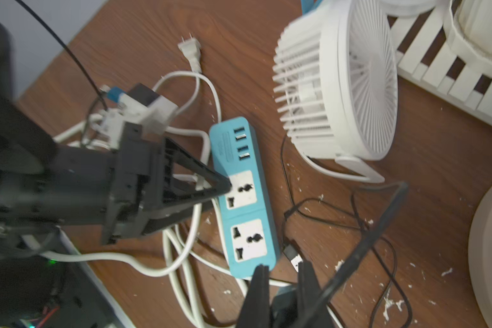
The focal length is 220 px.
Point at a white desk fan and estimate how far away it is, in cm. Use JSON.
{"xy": [351, 72], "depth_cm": 15.1}
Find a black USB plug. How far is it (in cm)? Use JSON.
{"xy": [292, 252], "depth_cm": 23.7}
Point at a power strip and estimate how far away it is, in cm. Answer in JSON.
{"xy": [245, 192], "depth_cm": 23.2}
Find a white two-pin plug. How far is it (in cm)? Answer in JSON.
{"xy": [190, 49], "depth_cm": 31.0}
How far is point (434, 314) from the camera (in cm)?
20.7
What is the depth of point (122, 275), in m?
0.269
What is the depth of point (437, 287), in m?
0.212
